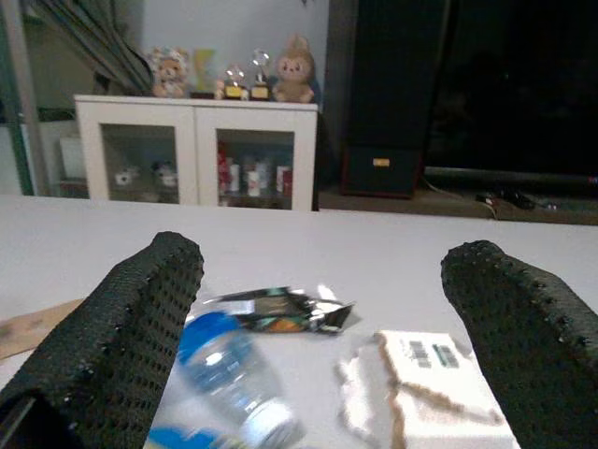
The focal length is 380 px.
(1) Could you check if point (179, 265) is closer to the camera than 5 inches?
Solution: yes
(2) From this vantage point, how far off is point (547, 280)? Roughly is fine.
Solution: 3 inches
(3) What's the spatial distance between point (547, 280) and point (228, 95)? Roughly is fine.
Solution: 51 inches
